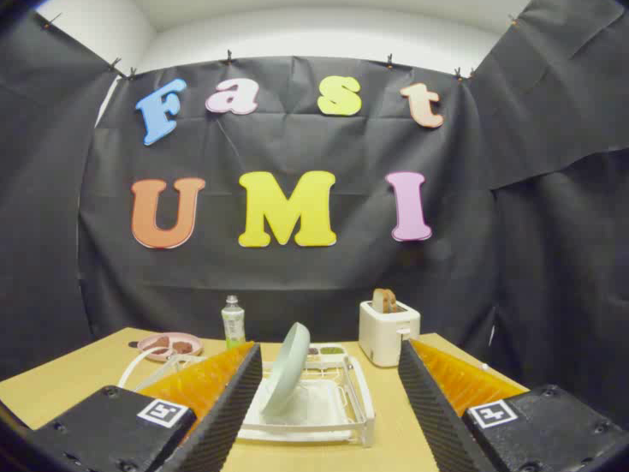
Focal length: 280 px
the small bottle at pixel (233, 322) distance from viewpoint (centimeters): 67
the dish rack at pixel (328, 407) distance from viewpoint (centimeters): 42
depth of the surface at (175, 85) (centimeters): 97
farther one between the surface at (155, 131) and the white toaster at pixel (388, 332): surface at (155, 131)
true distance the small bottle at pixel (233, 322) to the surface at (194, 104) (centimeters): 101
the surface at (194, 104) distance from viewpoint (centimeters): 98
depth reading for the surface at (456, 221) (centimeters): 104
